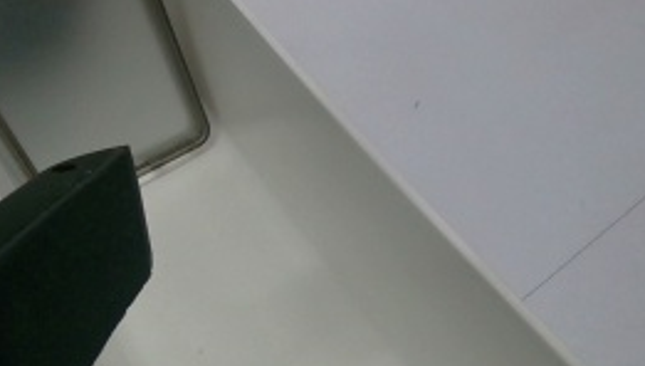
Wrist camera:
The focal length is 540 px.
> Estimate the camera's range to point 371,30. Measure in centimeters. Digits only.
33.8
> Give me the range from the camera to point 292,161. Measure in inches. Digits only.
8.3
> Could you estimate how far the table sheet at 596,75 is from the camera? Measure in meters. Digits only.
0.319
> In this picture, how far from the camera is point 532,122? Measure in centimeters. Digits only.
29.4
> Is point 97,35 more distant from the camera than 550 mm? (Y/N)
N
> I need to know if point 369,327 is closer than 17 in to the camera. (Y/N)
Y
